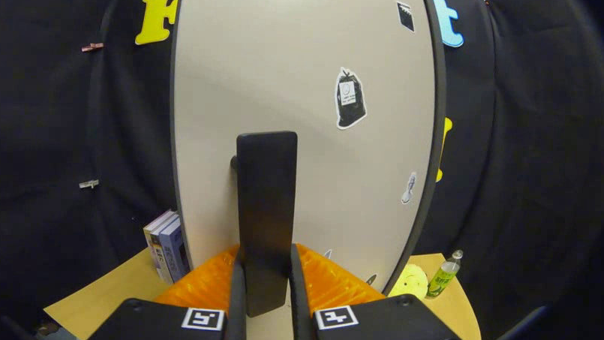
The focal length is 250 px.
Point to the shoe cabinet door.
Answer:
(295, 50)

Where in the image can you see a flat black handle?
[266, 193]

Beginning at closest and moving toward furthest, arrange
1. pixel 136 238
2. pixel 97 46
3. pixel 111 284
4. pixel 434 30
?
pixel 434 30
pixel 111 284
pixel 97 46
pixel 136 238

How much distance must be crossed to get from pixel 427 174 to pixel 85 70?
1.259 m

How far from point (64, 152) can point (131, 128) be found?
337mm

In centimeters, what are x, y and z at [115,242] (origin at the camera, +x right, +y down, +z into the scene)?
(-88.3, 44.6, 90.6)

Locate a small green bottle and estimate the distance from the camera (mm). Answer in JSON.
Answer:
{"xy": [444, 275], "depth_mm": 571}

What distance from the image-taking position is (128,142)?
83.9cm

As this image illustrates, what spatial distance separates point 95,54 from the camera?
687mm

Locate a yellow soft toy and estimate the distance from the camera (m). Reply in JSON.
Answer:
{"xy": [410, 281], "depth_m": 0.587}

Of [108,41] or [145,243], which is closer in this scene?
[108,41]

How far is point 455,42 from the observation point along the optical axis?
30.22 inches

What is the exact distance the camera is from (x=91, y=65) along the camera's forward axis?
690 mm

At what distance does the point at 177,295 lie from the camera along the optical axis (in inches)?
3.31

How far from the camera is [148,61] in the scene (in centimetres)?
76.0

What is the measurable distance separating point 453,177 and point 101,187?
1579mm

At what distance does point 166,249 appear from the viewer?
0.541 meters

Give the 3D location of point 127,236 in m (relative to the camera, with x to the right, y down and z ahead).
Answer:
(-0.826, 0.408, 0.939)

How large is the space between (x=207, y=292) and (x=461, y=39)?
1227mm

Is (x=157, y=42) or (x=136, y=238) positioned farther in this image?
(x=136, y=238)

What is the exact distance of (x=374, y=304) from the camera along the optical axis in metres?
0.078
